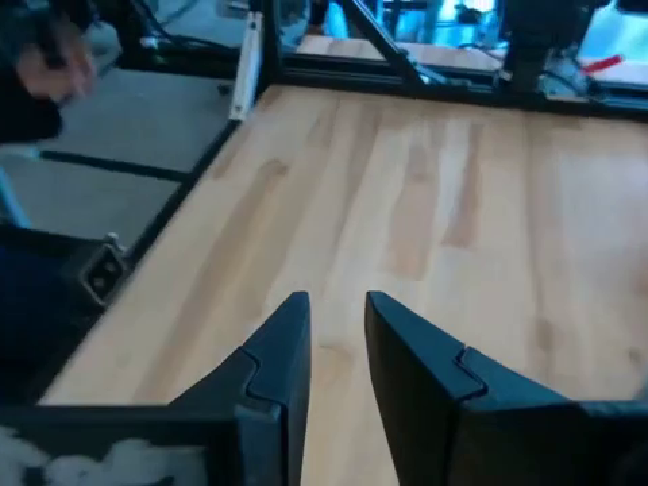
- farther from lens, the spot at 224,118 or the spot at 149,181: The spot at 149,181.
- farther from lens, the spot at 29,181 or the spot at 251,223: The spot at 29,181.
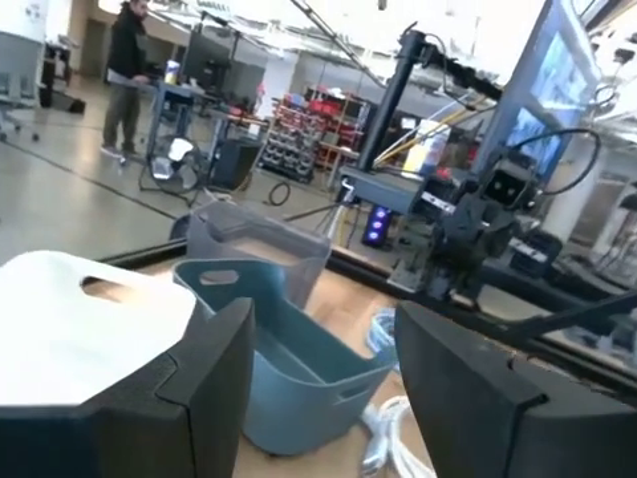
- farther from lens, the spot at 260,340 or the spot at 303,437: The spot at 260,340.
- farther from lens, the spot at 317,27 or the spot at 287,396: The spot at 317,27.
